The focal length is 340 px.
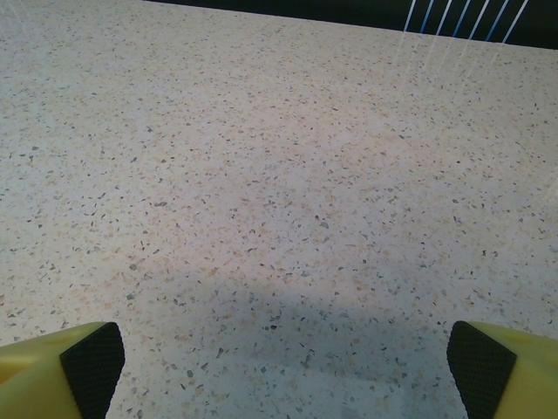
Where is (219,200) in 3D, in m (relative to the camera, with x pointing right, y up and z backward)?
(-0.038, 0.008, -0.214)

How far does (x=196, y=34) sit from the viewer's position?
1.132 ft

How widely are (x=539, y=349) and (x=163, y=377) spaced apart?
0.141m

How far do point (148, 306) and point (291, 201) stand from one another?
4.02 inches

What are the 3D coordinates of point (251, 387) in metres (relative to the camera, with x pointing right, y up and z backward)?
(-0.013, -0.077, -0.150)

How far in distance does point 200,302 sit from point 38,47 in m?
0.309

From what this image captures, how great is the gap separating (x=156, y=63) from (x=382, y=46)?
22.3 centimetres

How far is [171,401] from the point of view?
0.477ft

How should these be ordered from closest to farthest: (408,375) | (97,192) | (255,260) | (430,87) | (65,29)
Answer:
(408,375) → (255,260) → (97,192) → (430,87) → (65,29)

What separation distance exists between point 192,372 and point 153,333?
2.7cm

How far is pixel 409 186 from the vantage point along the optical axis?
22.9cm

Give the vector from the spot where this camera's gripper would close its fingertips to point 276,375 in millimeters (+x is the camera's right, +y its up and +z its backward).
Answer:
(-3, -39, -61)

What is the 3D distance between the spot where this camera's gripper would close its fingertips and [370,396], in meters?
0.083

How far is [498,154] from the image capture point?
0.253m

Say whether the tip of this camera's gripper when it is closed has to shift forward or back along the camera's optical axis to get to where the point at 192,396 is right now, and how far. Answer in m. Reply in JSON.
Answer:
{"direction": "forward", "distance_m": 0.054}

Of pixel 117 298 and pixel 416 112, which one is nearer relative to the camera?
pixel 117 298

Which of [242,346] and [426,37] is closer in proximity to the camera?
[242,346]

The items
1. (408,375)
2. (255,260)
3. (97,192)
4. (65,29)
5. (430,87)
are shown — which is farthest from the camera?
(65,29)

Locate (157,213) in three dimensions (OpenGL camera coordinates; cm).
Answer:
(-7.4, 0.0, -20.6)

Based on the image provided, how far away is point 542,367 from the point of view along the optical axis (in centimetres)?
6.5

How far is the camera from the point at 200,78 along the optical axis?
0.972ft

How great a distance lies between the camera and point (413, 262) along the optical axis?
0.633 feet

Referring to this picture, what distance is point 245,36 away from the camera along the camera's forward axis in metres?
0.347

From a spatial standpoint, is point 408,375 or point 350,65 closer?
point 408,375

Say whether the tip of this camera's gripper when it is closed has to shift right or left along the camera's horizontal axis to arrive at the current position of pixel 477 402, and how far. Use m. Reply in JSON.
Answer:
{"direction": "right", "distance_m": 0.046}

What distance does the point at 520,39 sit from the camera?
38.1 cm

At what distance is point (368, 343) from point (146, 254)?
0.413ft
